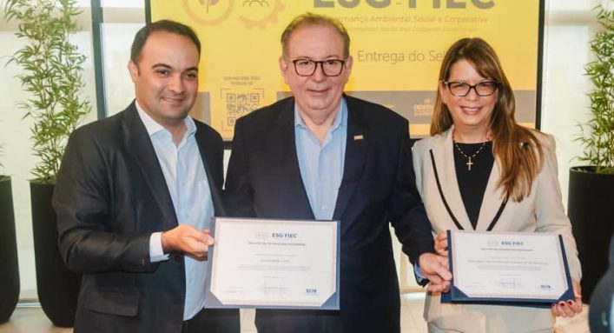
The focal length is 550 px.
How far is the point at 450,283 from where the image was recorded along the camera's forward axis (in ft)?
6.51

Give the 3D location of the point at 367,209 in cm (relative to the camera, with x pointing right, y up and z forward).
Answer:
(25, -17, 224)

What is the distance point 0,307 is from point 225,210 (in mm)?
3311

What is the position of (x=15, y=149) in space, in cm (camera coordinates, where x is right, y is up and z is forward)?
(-271, 16, 510)

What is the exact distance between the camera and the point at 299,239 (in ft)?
6.48

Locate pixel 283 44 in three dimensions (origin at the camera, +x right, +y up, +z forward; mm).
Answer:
(-99, 516, 2332)

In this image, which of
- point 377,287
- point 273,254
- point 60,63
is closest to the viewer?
point 273,254

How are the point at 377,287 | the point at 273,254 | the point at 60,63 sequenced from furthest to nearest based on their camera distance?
the point at 60,63, the point at 377,287, the point at 273,254

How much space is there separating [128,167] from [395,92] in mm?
3307

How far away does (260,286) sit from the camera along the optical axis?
1934mm

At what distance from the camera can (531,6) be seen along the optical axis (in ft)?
16.1

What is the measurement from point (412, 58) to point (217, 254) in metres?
3.45

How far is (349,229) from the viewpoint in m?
2.22

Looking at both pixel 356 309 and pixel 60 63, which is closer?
pixel 356 309

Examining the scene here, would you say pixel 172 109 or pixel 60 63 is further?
pixel 60 63

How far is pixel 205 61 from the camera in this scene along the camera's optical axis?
4852 mm

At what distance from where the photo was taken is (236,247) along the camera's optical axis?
1.97 meters

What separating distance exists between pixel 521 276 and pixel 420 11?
3.39 meters

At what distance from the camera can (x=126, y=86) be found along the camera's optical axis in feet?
16.8

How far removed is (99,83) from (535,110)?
156 inches

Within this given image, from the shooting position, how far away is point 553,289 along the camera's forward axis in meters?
1.95

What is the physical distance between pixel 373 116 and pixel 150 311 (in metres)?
1.20
